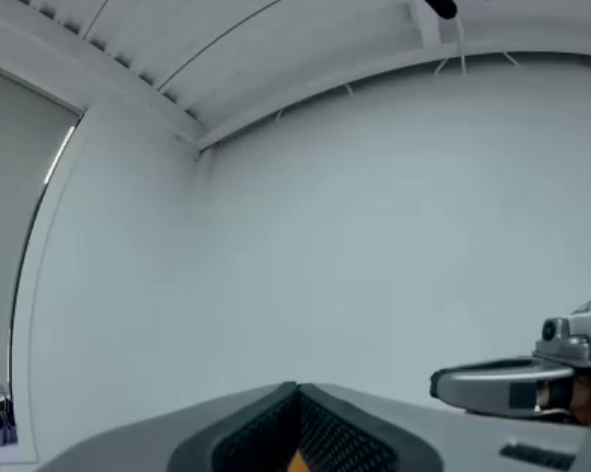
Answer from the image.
The range offset of pixel (353,144) beyond pixel (356,358) is 50 centimeters.
From where the picture was taken, pixel (383,364) is about 91 centimeters away.
Pixel (228,266) appears at a camera distance of 158 centimeters.
